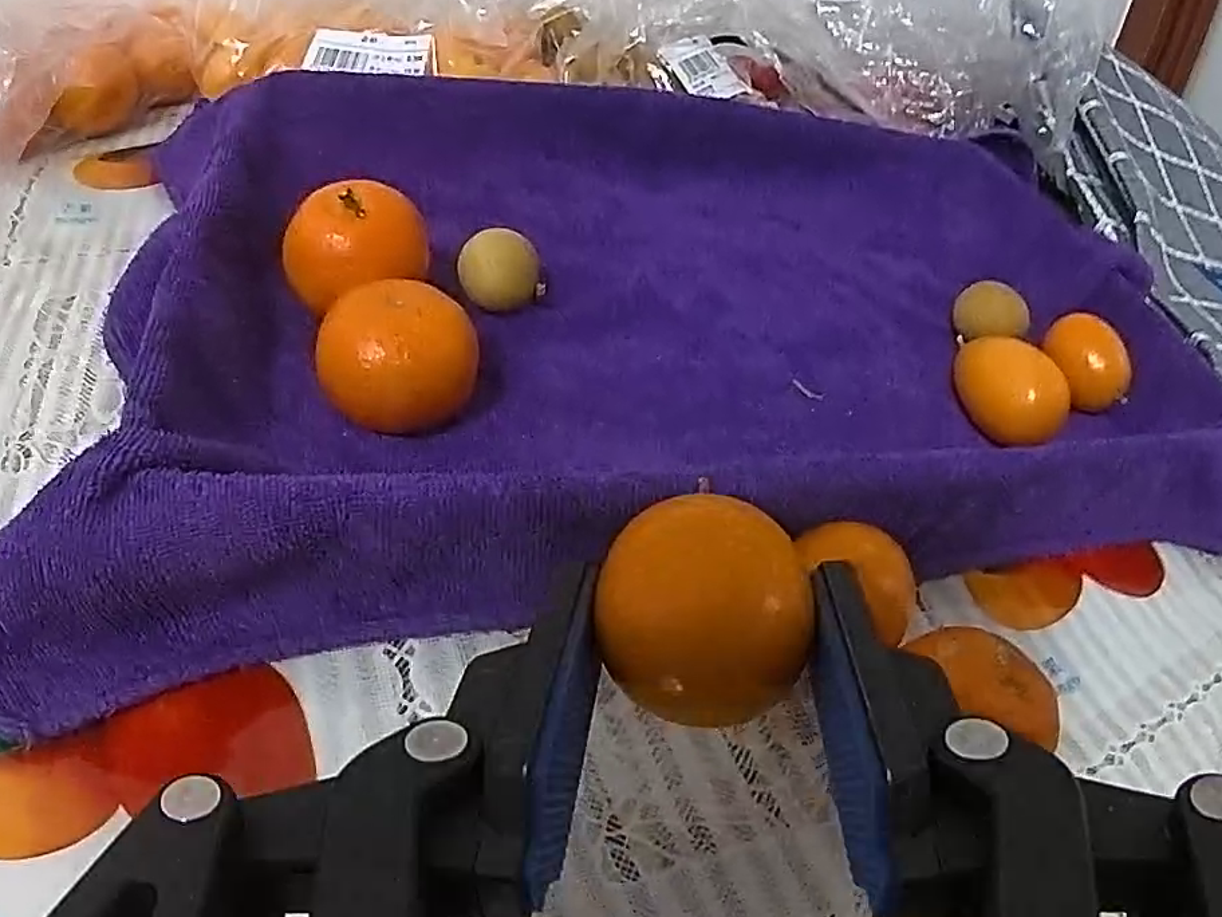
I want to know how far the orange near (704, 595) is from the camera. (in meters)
It's about 0.102 m away.
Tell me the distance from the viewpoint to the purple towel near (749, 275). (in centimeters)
That's 28.8 cm.
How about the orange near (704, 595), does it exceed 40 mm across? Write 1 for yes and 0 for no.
0
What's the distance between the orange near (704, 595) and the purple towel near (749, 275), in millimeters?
About 197 mm apart.
